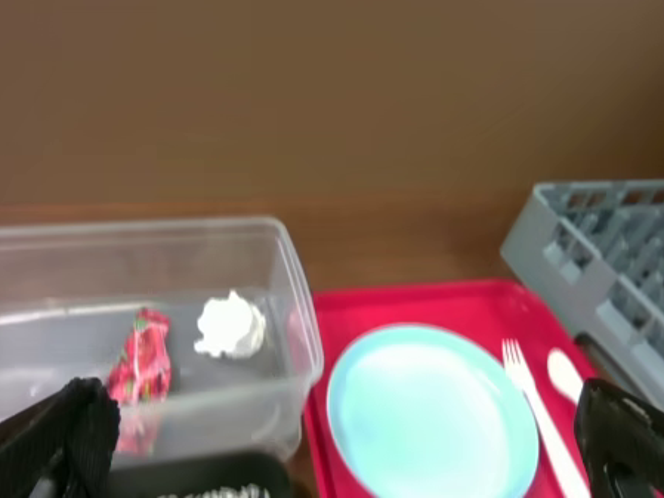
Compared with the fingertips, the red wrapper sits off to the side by 17.2 cm left.
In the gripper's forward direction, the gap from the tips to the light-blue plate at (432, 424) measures 23.2 cm.
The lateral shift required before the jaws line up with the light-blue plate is 7.5 cm right.
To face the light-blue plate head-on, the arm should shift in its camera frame down.
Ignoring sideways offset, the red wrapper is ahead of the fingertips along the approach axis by 23.5 cm.
